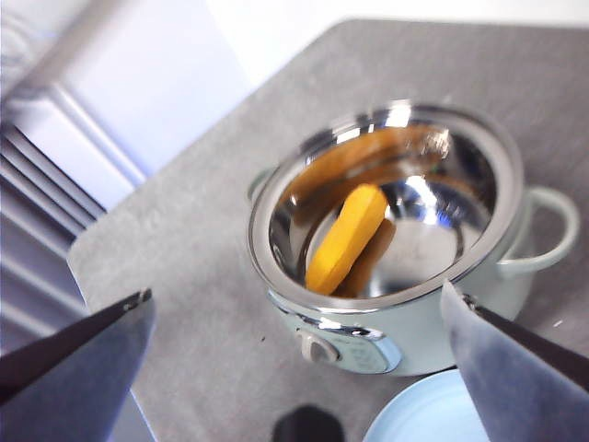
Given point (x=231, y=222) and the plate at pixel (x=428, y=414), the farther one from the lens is point (x=231, y=222).
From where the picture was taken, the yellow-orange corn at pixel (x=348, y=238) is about 41 centimeters away.
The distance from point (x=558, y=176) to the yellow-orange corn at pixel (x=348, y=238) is 24 centimeters.
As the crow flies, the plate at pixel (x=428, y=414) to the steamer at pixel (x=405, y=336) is 9 centimeters.
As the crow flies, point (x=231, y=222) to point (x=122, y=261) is 20 centimeters.
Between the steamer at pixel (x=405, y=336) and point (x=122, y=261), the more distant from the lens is point (x=122, y=261).
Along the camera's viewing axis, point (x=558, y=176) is 45 centimeters out.
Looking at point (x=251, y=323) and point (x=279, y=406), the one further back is point (x=251, y=323).
